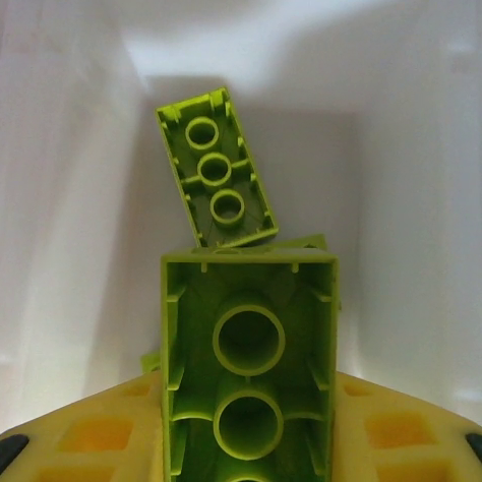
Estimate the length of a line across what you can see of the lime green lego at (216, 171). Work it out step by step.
Physical span ≈ 3.1 cm
Endpoints: (177, 185), (252, 159)
Span in the image = √((252 - 177)² + (185 - 159)²) = 79 px
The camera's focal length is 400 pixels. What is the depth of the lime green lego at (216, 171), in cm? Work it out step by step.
Depth = focal length · physical span / span in the image = 400 · 3.1 / 79 = 15.7 cm
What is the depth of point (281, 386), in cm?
8.1
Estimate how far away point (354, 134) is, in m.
0.174
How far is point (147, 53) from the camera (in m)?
0.144
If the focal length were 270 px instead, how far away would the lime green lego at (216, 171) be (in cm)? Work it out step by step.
Depth = focal length · physical span / span in the image = 270 · 3.1 / 79 = 10.6 cm
